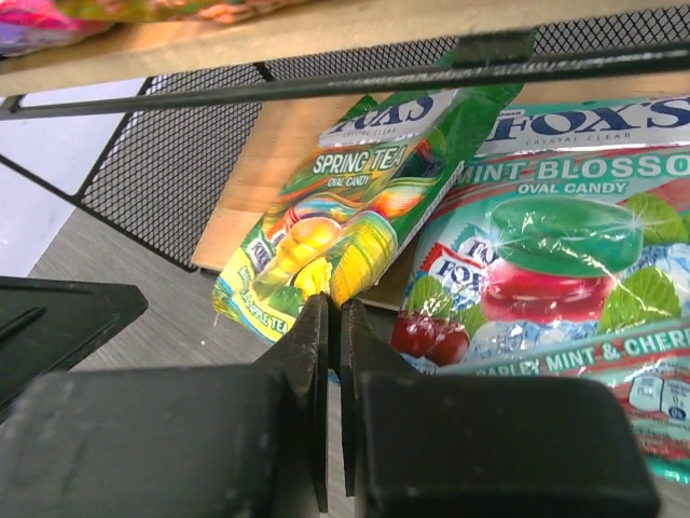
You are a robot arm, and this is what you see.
Next: the spot at (550, 263) or the spot at (331, 496), which is closer to the camera?
A) the spot at (331, 496) B) the spot at (550, 263)
B)
Compare the depth of the spot at (578, 338) and the spot at (198, 472); which is closer to the camera?
A) the spot at (578, 338) B) the spot at (198, 472)
B)
what is distance of the spot at (636, 226) to the camera
A) 13.8 centimeters B) 4.2 centimeters C) 7.7 centimeters D) 2.3 centimeters
A)
depth from camera for the spot at (445, 188)
A) 8.0 centimeters B) 62.3 centimeters C) 15.9 centimeters D) 31.5 centimeters
C)
Can you tell how far the spot at (441, 309) is from the camera?
A) 35.9 centimeters B) 16.9 centimeters
B)
